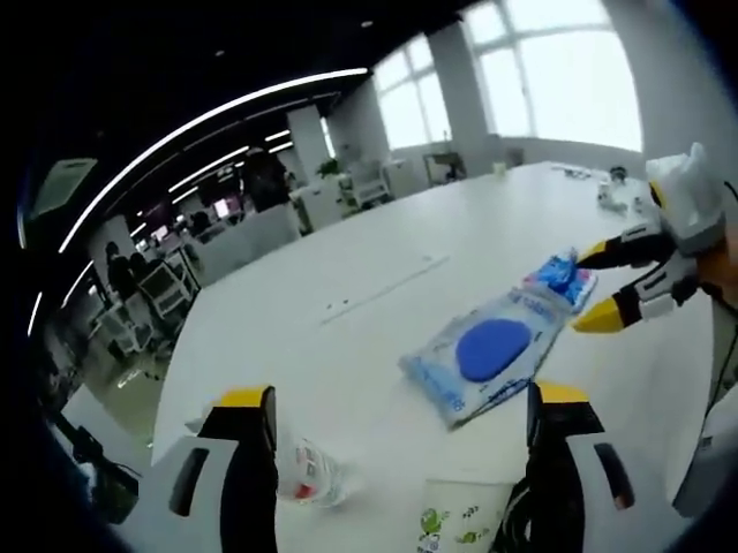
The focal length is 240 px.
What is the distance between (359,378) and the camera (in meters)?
0.305

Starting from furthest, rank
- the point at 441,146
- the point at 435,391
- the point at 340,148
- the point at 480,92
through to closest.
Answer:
the point at 340,148, the point at 441,146, the point at 480,92, the point at 435,391

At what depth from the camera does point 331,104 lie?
4739 mm

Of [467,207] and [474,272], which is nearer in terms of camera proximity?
[474,272]

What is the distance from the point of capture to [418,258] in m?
0.544

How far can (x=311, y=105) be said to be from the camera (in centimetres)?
422.1

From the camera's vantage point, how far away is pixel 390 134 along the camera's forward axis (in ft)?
12.482

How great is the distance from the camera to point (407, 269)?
51.5cm

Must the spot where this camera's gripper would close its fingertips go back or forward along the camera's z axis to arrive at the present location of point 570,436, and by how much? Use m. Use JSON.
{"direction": "back", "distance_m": 0.067}

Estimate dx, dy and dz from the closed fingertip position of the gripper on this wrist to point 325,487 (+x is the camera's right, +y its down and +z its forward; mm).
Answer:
(-52, 111, 14)

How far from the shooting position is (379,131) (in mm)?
4008

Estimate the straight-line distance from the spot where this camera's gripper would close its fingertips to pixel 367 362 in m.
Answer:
0.213

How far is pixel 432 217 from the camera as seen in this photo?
2.498ft

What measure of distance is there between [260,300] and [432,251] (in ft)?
1.479

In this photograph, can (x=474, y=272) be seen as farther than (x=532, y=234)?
No

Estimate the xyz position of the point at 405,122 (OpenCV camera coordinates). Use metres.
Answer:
(0.171, -2.627, 3.356)

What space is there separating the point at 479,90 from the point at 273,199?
2551 mm

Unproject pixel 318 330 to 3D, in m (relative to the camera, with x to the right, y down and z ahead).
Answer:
(-0.133, 0.080, 0.411)

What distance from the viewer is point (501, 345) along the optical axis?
0.281m

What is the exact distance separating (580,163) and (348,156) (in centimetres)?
526.1

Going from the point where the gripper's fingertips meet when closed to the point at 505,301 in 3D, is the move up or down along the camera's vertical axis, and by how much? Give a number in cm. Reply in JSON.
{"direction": "up", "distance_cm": 2.5}

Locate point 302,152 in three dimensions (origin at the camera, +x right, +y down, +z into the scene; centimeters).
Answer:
(-202.9, -290.4, 456.4)

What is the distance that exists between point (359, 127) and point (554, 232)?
17.262 feet

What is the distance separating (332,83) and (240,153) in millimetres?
2439

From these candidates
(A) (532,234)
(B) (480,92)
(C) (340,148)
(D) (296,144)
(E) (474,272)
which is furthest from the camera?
(C) (340,148)

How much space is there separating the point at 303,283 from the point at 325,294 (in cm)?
10.5

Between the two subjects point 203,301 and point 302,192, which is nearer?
point 203,301
